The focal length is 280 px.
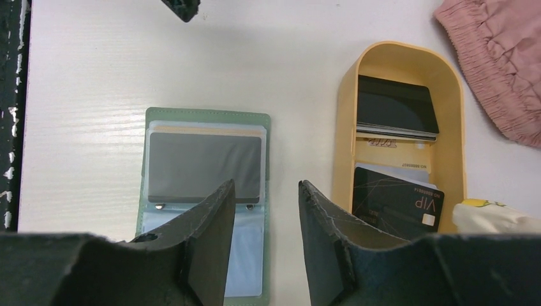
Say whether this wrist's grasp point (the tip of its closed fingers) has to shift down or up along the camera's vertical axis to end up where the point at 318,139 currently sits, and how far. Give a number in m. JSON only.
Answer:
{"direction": "up", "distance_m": 0.030}

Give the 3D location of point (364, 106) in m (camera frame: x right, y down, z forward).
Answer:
(0.085, -0.043, 0.246)

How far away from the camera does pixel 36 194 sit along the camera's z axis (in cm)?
20.6

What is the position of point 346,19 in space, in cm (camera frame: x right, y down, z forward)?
(8.0, -14.0, 28.5)

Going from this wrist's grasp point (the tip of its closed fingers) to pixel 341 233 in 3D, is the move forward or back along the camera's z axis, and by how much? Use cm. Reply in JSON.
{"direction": "back", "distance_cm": 7.2}

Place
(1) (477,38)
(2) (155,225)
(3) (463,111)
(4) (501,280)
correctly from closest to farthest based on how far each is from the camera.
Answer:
(4) (501,280), (2) (155,225), (3) (463,111), (1) (477,38)

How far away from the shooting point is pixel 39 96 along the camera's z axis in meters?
0.220

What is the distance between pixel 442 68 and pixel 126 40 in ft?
0.929

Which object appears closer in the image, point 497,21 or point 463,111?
point 463,111

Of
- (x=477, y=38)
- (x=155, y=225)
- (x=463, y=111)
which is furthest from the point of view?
(x=477, y=38)

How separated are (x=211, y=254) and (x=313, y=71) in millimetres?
222

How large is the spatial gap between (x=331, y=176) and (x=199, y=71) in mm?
151

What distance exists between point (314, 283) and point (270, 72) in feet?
0.674

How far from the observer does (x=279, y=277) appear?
22.3 cm

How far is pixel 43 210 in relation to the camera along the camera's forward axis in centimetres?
20.5

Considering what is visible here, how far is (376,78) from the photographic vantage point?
0.850 feet

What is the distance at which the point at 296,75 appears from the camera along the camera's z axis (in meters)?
0.262

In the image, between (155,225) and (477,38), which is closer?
(155,225)

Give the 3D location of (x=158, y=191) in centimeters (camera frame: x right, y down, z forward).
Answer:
(-8.4, 2.9, 20.9)

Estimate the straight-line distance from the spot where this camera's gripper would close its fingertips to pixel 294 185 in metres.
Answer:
0.095

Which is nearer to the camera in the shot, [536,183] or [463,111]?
[463,111]

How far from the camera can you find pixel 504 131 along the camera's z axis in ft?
0.906

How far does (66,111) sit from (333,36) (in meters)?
0.252

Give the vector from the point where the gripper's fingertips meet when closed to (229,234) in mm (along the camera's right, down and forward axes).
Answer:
(-15, 18, -32)

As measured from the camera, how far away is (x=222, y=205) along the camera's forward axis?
10.5 centimetres

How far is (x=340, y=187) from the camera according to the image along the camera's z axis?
0.731ft
